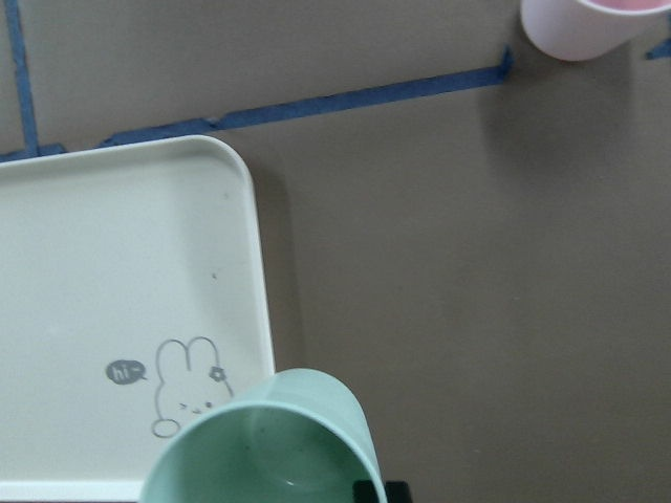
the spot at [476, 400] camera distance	0.280 metres
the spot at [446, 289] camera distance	0.281 metres
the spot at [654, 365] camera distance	0.263 metres
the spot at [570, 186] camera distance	0.268 metres
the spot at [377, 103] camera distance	0.284 metres
